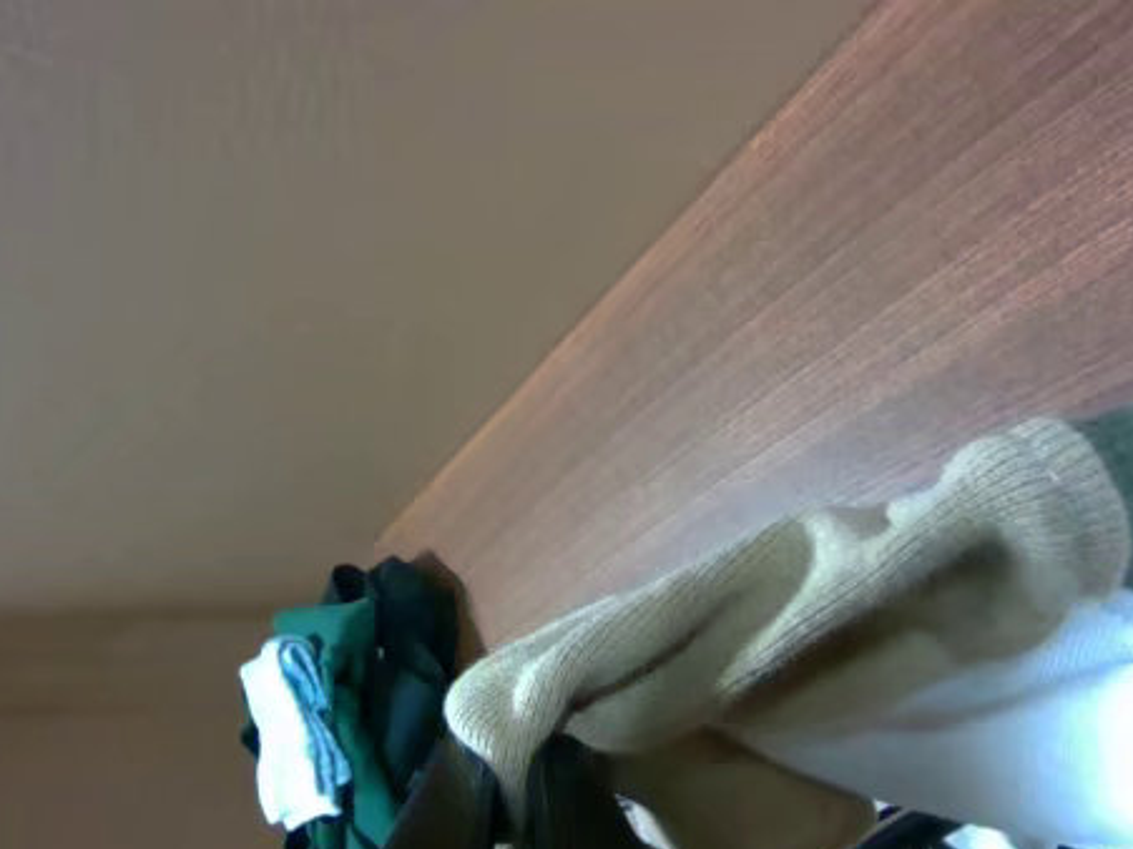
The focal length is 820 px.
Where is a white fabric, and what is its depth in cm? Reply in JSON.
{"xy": [302, 777], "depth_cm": 62.9}
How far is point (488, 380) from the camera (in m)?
0.624
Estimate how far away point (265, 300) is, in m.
0.500
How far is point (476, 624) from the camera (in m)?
0.661
